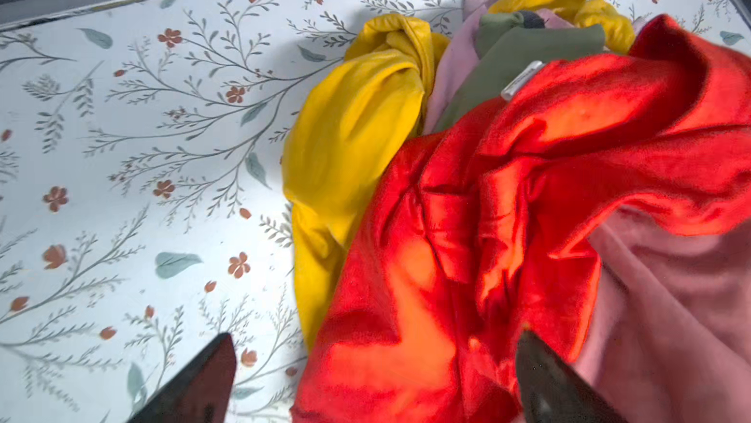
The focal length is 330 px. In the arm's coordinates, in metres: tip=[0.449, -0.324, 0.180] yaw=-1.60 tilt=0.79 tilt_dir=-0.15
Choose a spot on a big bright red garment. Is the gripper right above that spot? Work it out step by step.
Big bright red garment: at (665, 129)
Spot straight below the gripper: (349, 313)
Error right in the image ≈ 0.126 m
Error up in the image ≈ 0.073 m
Image right, in the arm's axes = (cos(yaw), sin(yaw)) = (cos(-1.60), sin(-1.60)) = (-0.029, -1.000)
Image up, in the arm's axes = (-sin(yaw), cos(yaw)) = (1.000, -0.029)
Move = error right * image right + error up * image up = 0.126 * (-0.029, -1.000) + 0.073 * (1.000, -0.029) = (0.069, -0.128) m
Goal = tip + move = (0.449, -0.324) + (0.069, -0.128) = (0.518, -0.452) m
Distance to move = sqrt(0.069^2 + (-0.128)^2) = 0.145 m
Lined up (within 0.02 m)? 0.145 >= 0.02, so no
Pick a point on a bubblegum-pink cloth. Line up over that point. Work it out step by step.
Bubblegum-pink cloth: at (704, 335)
Spot straight below the gripper: (349, 313)
Error right in the image ≈ 0.124 m
Error up in the image ≈ -0.001 m
Image right, in the arm's axes = (cos(yaw), sin(yaw)) = (cos(-1.60), sin(-1.60)) = (-0.029, -1.000)
Image up, in the arm's axes = (-sin(yaw), cos(yaw)) = (1.000, -0.029)
Move = error right * image right + error up * image up = 0.124 * (-0.029, -1.000) + (-0.001) * (1.000, -0.029) = (-0.005, -0.124) m
Goal = tip + move = (0.449, -0.324) + (-0.005, -0.124) = (0.444, -0.448) m
Distance to move = sqrt((-0.005)^2 + (-0.124)^2) = 0.124 m
Lined up before moving (within 0.02 m)? 0.124 >= 0.02, so no
